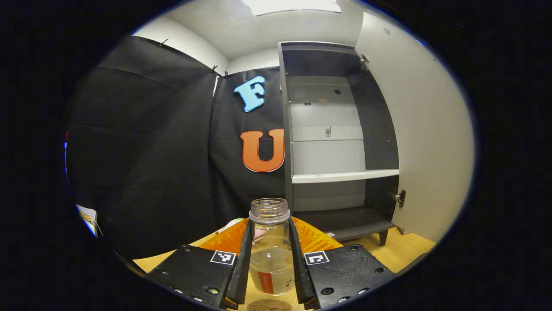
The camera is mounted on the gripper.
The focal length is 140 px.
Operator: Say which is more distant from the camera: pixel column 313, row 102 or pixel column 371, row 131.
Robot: Pixel column 313, row 102
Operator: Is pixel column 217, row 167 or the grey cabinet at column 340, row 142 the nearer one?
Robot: The grey cabinet at column 340, row 142
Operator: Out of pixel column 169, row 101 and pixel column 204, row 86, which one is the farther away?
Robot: Pixel column 204, row 86
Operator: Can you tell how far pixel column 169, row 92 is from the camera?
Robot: Roughly 22.4 in
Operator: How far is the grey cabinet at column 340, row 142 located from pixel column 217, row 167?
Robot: Roughly 29.1 in
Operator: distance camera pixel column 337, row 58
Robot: Roughly 16.2 in
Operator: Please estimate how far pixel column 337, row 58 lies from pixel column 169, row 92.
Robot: Roughly 36.8 in
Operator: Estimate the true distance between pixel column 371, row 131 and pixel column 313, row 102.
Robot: Roughly 12.3 in
